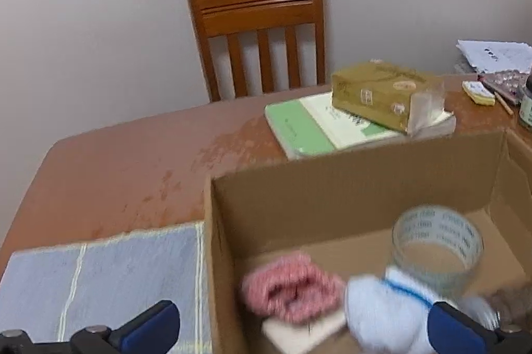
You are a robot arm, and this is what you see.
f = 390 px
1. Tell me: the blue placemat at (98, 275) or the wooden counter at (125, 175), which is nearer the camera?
The blue placemat is in front.
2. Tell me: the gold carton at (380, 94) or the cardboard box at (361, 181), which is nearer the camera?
The cardboard box is in front.
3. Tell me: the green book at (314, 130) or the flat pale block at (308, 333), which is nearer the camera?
The flat pale block is in front.
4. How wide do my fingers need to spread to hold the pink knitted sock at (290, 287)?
About 6.3 centimeters, judging by the image.
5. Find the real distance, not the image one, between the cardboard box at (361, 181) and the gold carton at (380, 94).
Close to 18.6 centimeters.
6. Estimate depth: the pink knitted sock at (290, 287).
Approximately 27.5 centimeters.
